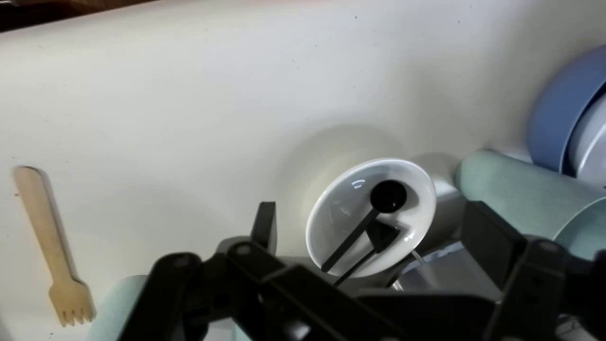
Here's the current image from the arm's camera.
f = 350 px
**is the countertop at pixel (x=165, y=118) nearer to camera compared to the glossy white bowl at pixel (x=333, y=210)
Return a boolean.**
True

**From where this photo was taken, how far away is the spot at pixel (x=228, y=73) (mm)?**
The camera is 262 mm from the spot at pixel (x=228, y=73).

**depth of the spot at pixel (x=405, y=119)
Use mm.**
Close to 331 mm.

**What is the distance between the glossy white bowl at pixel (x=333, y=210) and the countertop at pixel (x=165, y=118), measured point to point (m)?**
Around 0.178 m, point to point.

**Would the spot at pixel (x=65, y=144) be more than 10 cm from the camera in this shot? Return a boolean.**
True

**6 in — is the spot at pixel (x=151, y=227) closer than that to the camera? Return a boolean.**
False

